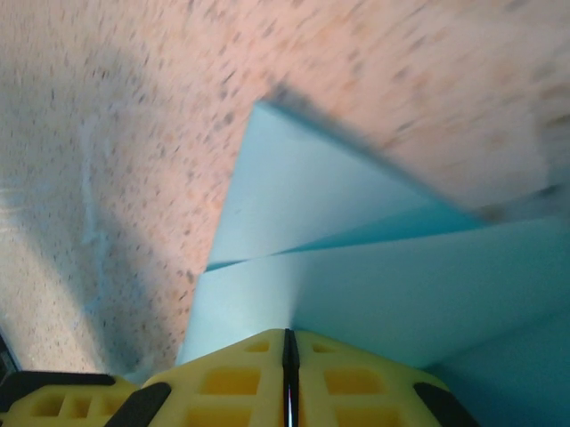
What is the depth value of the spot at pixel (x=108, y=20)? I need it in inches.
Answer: That's 5.2in.
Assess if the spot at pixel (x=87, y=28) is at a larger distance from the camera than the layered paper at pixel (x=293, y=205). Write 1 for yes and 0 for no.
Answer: 1
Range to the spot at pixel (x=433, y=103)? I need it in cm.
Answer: 6.3cm.
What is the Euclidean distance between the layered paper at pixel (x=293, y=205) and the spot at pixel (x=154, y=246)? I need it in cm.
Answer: Just about 7.6cm.
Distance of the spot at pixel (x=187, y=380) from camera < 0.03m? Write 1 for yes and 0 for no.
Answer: 0
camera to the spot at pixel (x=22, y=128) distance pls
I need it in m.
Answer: 0.227m.
